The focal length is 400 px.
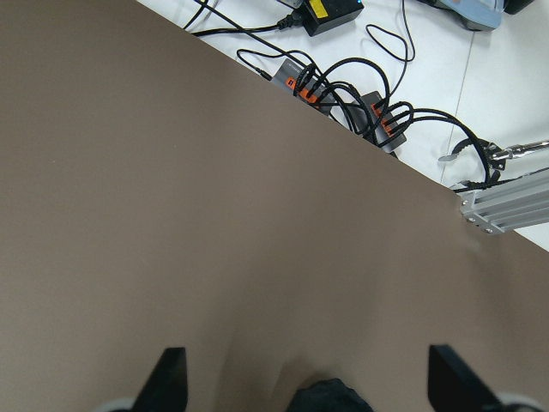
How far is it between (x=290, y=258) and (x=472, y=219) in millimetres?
292

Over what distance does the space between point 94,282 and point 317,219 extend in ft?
0.82

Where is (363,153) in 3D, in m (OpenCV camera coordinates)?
(0.119, -0.073, 0.537)

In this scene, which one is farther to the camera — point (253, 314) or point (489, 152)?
point (489, 152)

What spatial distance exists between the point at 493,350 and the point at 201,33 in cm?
58.9

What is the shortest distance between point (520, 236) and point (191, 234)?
498 mm

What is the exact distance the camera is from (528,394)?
20.55 inches

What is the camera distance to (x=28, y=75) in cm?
39.6

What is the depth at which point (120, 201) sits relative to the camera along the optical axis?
0.40 meters

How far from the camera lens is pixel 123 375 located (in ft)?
1.15

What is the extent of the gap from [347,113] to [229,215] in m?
0.26

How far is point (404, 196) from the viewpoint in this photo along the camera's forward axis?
543 mm

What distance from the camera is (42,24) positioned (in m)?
0.41

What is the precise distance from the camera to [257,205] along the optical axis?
45.4 cm

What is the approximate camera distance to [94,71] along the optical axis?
422mm

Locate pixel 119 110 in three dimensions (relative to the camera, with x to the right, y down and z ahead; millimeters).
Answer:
(-164, -103, 421)

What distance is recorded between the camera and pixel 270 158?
18.83 inches

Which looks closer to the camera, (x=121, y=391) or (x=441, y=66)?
(x=121, y=391)

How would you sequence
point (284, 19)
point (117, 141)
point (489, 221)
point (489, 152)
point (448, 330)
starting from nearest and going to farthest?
1. point (117, 141)
2. point (448, 330)
3. point (489, 221)
4. point (284, 19)
5. point (489, 152)

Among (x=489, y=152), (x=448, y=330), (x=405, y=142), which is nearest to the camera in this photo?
(x=448, y=330)

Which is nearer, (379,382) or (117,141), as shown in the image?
(117,141)

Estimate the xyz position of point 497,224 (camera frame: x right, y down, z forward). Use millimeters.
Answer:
(313, 24, 561)

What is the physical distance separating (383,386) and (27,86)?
488 mm
